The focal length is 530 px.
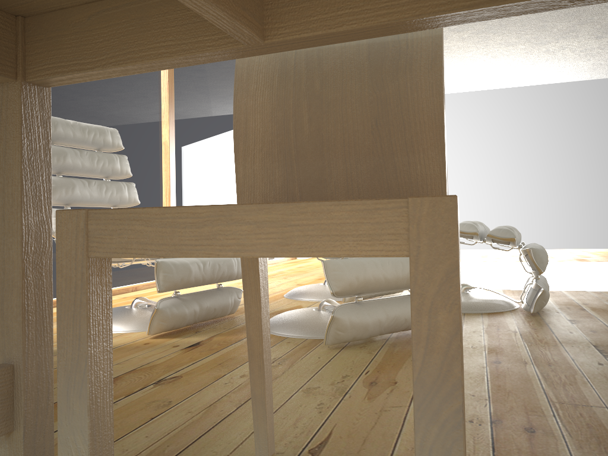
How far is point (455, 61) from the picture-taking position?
662 centimetres

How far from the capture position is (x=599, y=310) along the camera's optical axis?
2.42 m

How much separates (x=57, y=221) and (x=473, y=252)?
7448mm

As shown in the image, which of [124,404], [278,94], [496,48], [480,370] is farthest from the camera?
[496,48]

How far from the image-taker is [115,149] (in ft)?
9.26

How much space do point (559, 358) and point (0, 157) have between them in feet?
5.09

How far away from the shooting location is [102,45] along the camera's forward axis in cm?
69

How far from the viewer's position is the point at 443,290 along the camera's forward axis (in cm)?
43

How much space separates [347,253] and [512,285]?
3.30 meters

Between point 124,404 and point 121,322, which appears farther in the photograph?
point 121,322

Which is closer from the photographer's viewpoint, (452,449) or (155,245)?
(452,449)

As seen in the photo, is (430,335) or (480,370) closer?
(430,335)

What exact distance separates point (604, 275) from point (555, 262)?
1.35 m

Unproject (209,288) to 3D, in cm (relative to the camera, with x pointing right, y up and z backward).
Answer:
(-65, -53, -366)

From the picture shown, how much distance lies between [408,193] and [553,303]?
218cm

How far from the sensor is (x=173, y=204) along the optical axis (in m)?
4.06

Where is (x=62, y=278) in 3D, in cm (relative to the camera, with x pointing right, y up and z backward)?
(-25, -7, -55)

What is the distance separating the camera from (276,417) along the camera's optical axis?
3.76 feet

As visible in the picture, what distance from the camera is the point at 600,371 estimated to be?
1439 mm

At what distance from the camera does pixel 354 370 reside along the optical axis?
1510 mm

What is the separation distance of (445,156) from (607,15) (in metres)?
5.58

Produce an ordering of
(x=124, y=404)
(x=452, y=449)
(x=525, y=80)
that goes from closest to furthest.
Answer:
(x=452, y=449) < (x=124, y=404) < (x=525, y=80)

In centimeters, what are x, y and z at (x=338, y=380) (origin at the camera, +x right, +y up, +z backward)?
(9, -45, -141)
